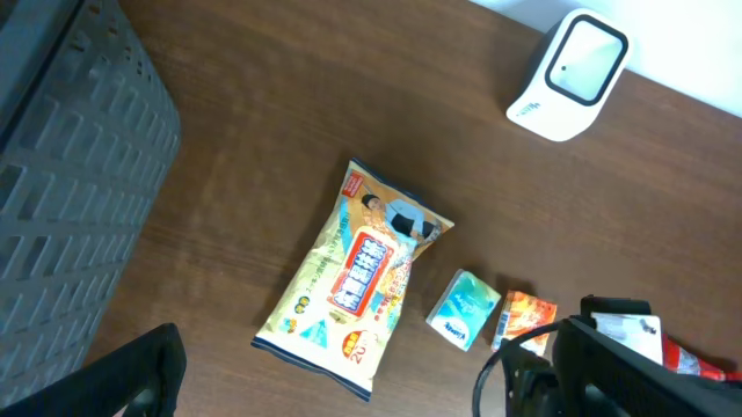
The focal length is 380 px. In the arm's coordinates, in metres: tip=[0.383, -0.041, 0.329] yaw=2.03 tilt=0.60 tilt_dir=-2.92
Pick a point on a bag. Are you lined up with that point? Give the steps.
Bag: pixel (331, 323)
Going straight down, the gripper lands at: (323, 276)
Error right in the picture: about 0.011 m
Error up in the picture: about -0.049 m
Picture right, in the arm's axes = (cos(yaw), sin(yaw)) = (cos(2.03), sin(2.03)) = (-0.443, 0.896)
Picture up, in the arm's axes = (-sin(yaw), cos(yaw)) = (-0.896, -0.443)
Move = error right * picture right + error up * picture up = 0.011 * (-0.443, 0.896) + (-0.049) * (-0.896, -0.443) = (0.039, 0.032) m
Goal = tip + move = (0.383, -0.041) + (0.039, 0.032) = (0.422, -0.009) m
Distance to move = sqrt(0.039^2 + 0.032^2) = 0.050 m
Lined up (within 0.02 m)? 0.050 >= 0.02, so no
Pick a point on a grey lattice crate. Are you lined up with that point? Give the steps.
Grey lattice crate: pixel (91, 127)
Going straight down, the gripper lands at: (323, 276)
Error right in the picture: about -0.149 m
Error up in the picture: about 0.097 m
Picture right, in the arm's axes = (cos(yaw), sin(yaw)) = (cos(2.03), sin(2.03)) = (-0.443, 0.896)
Picture up, in the arm's axes = (-sin(yaw), cos(yaw)) = (-0.896, -0.443)
Move = error right * picture right + error up * picture up = -0.149 * (-0.443, 0.896) + 0.097 * (-0.896, -0.443) = (-0.021, -0.176) m
Goal = tip + move = (0.383, -0.041) + (-0.021, -0.176) = (0.362, -0.217) m
Distance to move = sqrt((-0.021)^2 + (-0.176)^2) = 0.177 m
Lined up (within 0.02 m)? 0.177 >= 0.02, so no
